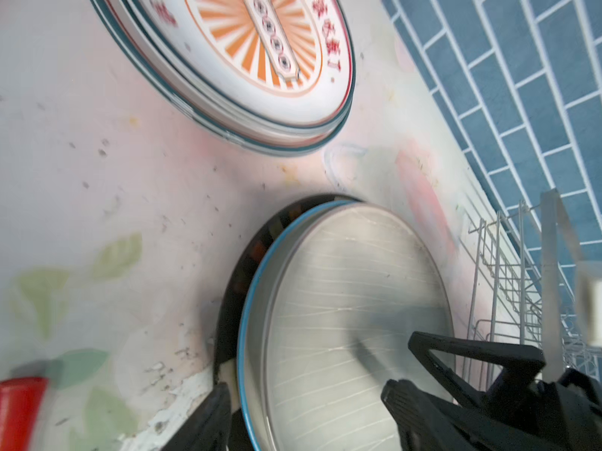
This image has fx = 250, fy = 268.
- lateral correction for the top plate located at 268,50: Left.
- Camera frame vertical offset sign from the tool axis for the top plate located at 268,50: Up.
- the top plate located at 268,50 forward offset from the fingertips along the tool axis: 15.9 centimeters.
